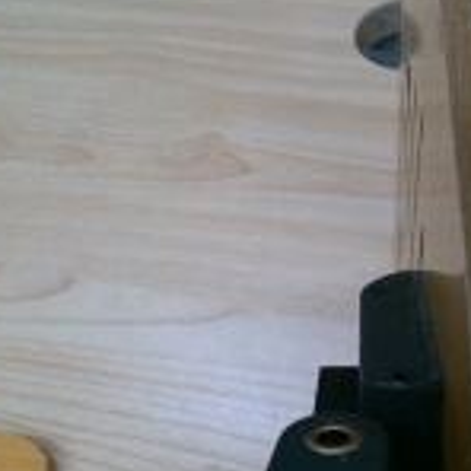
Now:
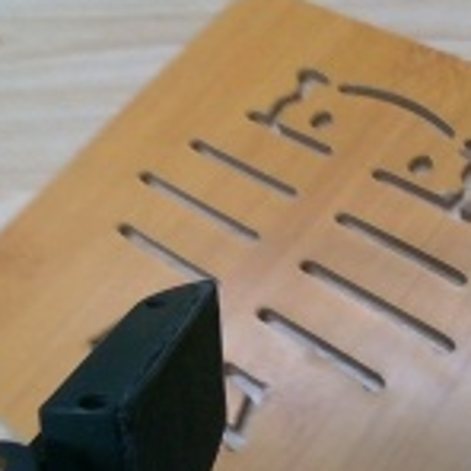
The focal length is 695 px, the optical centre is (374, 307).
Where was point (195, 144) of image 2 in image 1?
hidden
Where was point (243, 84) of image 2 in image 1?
hidden
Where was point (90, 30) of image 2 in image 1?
[329, 173]
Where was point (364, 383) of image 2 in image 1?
out of view
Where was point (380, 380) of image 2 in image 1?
out of view
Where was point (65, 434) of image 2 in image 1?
on the gripper
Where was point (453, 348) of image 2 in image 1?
out of view
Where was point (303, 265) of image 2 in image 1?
out of view
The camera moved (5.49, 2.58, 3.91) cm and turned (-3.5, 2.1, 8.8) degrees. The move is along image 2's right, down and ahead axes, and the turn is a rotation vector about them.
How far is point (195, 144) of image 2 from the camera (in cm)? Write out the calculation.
Same point in image 1: hidden, so can't triangulate
Depth ≈ 18.7 cm
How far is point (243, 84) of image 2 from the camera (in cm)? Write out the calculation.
Same point in image 1: hidden, so can't triangulate
Depth ≈ 19.4 cm
